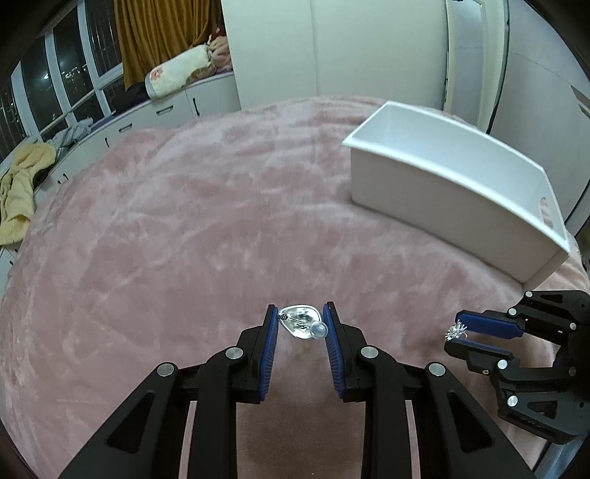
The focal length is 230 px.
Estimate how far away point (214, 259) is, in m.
0.245
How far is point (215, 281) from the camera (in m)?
0.229
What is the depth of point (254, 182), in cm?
32.3
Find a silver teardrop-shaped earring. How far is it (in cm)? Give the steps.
Pixel: (301, 325)
Endpoints: (300, 304), (304, 339)
Span in pixels = sqrt((304 - 300)^2 + (339 - 304)^2) = 35 px
Real span ≈ 1.9 cm
Depth = focal length * real span / span in pixels = 230 * 1.9 / 35 = 12.5 cm
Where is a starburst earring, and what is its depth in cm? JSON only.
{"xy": [455, 330], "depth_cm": 13.1}
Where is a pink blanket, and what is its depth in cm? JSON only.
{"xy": [184, 236], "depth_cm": 26.8}
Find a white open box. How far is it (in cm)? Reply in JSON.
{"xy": [443, 195], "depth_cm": 19.5}
